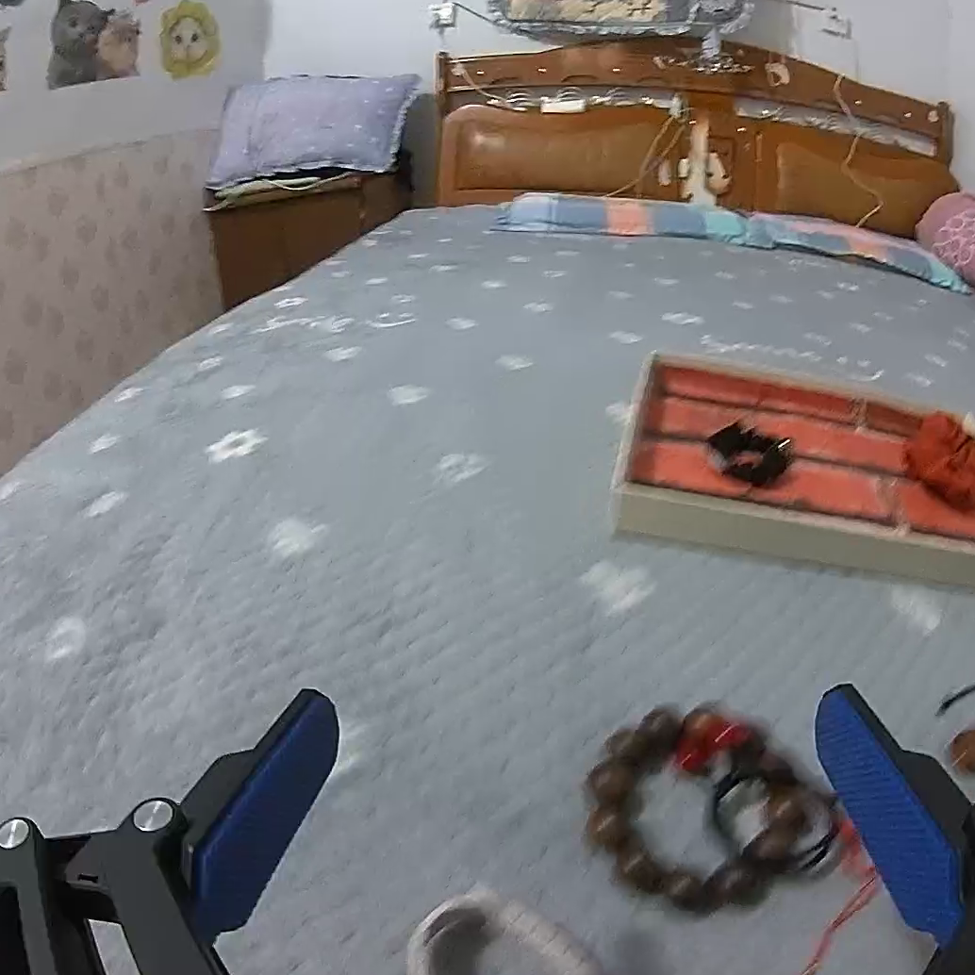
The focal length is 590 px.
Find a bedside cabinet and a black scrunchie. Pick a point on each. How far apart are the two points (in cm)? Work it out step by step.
Bedside cabinet: pixel (291, 223), depth ≈ 147.2 cm
Black scrunchie: pixel (749, 454), depth ≈ 42.3 cm
Gap in the image plane ≈ 134.4 cm
Depth gap = 147.2 − 42.3 = 104.9 cm
Distance = √(gap in the image plane² + depth gap²) = √(134.4² + 104.9²) = 170.5 cm
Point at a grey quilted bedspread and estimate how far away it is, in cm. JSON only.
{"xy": [291, 497], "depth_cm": 37.4}
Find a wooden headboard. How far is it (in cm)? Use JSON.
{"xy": [697, 148], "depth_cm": 151.5}
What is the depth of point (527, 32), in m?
1.40
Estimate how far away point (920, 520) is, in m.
0.38
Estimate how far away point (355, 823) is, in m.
0.20
